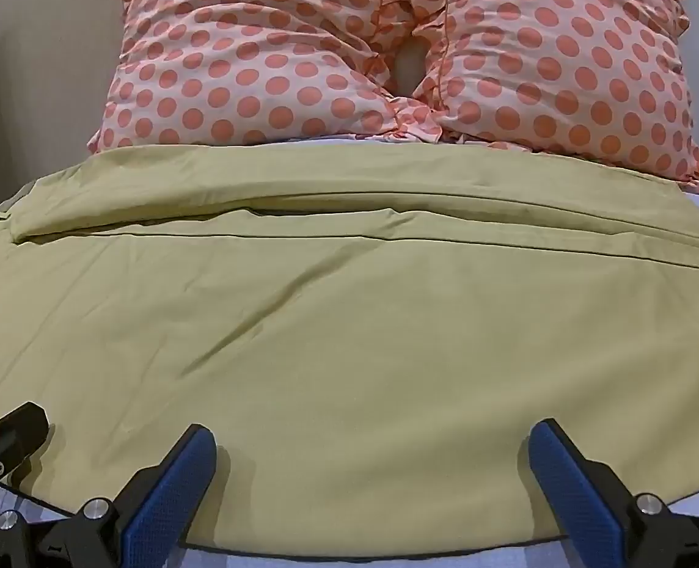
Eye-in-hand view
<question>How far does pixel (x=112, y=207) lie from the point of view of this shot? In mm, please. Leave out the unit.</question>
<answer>256</answer>
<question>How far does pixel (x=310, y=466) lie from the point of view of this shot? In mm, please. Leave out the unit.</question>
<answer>103</answer>
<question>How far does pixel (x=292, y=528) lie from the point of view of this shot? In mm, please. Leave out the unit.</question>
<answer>86</answer>
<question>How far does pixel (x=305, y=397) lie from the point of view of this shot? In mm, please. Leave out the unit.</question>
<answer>125</answer>
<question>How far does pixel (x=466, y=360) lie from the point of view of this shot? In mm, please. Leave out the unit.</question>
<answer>134</answer>
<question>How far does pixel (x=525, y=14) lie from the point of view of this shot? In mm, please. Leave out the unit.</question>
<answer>314</answer>
